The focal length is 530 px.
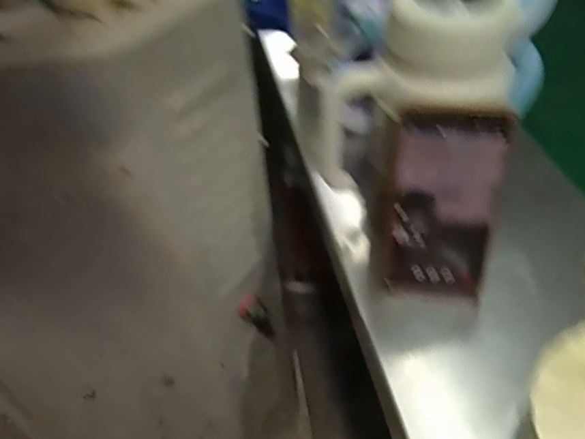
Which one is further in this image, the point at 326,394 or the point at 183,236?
the point at 326,394

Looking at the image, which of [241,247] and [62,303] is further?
[241,247]

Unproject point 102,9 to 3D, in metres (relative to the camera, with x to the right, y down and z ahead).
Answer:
(-0.154, -0.171, 0.432)

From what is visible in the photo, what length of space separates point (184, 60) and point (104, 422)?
598mm

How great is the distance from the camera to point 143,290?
1.944 feet

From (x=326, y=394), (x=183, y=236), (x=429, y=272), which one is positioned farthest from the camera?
(x=326, y=394)

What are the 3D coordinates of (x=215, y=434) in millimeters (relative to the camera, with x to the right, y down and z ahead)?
(-128, 355, 880)

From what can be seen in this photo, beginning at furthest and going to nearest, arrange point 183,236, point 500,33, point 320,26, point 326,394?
point 326,394
point 320,26
point 183,236
point 500,33

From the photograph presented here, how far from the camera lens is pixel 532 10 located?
480 millimetres

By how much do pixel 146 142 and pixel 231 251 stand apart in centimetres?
20.1

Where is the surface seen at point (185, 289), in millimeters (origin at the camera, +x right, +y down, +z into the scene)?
(-125, 81, 619)

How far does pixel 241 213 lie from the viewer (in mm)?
613

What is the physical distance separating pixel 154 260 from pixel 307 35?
32.9 cm

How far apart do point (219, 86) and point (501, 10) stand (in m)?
0.25

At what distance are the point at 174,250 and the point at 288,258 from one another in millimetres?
675

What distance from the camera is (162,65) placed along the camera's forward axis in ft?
1.44

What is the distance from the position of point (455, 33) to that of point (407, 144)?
0.08 meters

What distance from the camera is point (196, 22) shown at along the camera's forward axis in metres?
0.45

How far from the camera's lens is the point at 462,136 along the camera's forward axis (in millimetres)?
364

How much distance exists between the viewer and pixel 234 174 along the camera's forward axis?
1.880 feet

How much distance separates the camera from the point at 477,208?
1.285 feet

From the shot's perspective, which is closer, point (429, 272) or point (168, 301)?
point (429, 272)

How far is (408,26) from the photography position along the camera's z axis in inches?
14.06
